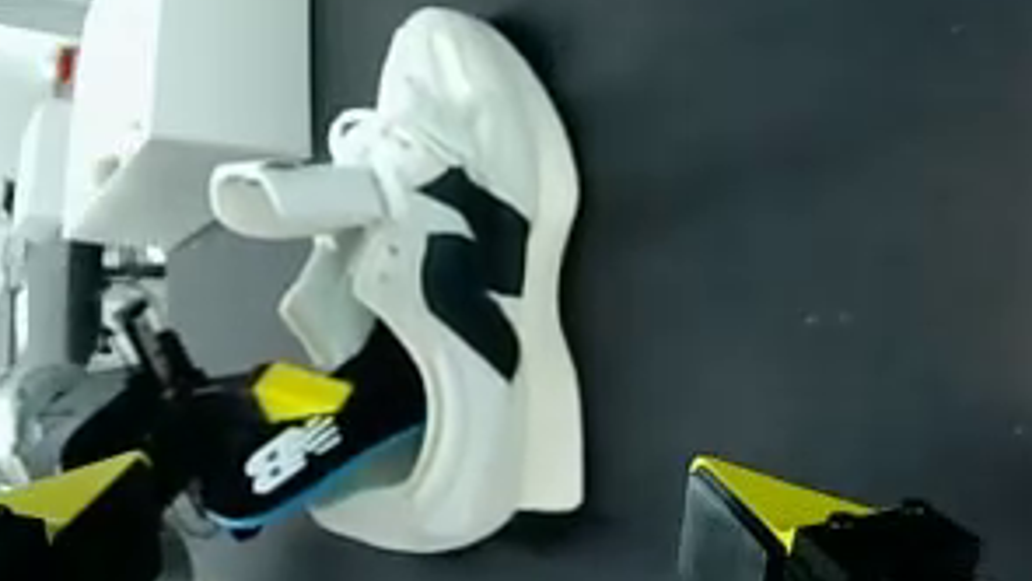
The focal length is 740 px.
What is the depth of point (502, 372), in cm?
32.6
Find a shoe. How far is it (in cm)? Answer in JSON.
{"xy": [446, 250], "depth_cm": 33.2}
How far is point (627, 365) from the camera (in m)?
0.334
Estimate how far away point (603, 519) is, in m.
0.330
